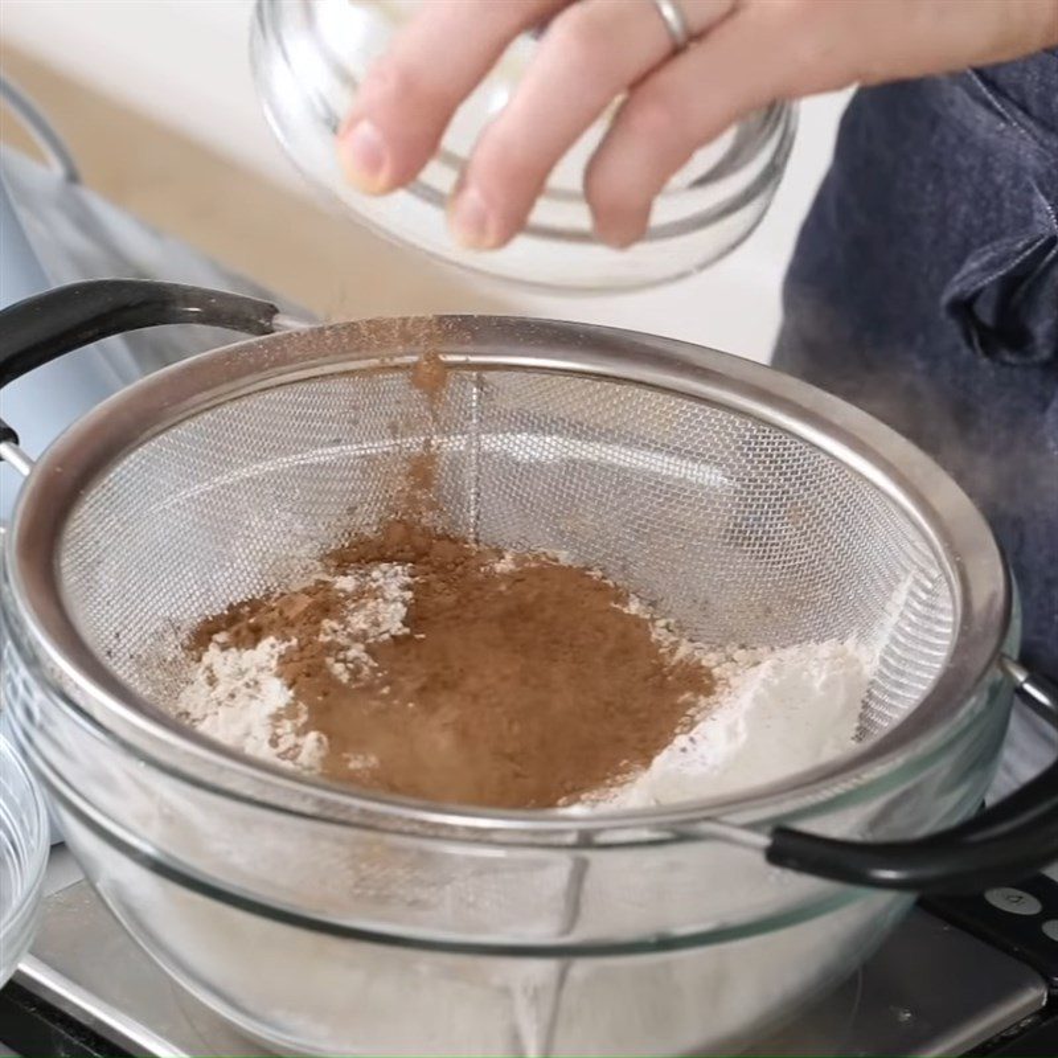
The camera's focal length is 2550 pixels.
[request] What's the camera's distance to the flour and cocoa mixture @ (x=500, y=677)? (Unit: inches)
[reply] 21.8 in
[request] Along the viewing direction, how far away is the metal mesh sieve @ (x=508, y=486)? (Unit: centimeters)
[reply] 63.4 cm
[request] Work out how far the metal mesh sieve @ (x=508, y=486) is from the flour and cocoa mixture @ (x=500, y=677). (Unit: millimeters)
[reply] 92 mm
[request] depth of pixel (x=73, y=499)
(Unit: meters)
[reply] 0.537 m
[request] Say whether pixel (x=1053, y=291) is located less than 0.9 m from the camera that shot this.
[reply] yes
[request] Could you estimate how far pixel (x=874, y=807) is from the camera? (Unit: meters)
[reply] 0.482 m
